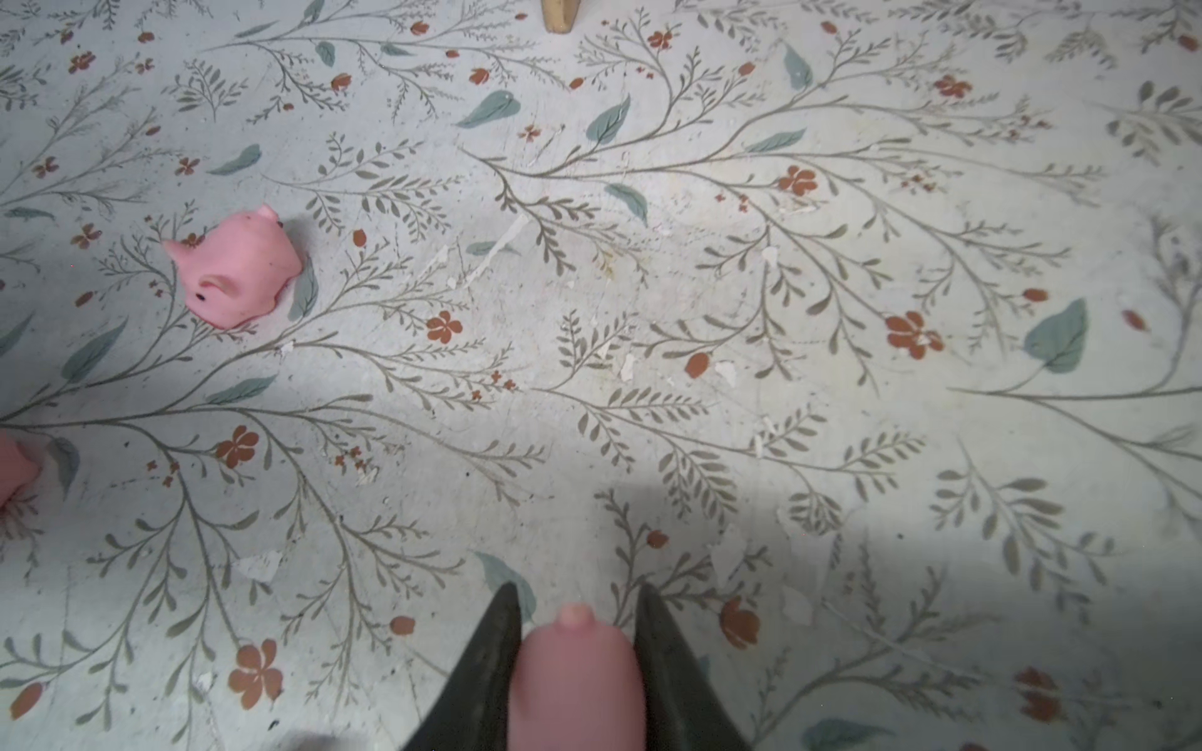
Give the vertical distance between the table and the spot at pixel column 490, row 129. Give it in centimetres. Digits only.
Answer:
0.0
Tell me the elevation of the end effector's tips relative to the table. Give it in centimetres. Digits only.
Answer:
4.5
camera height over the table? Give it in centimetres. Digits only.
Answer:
15.1
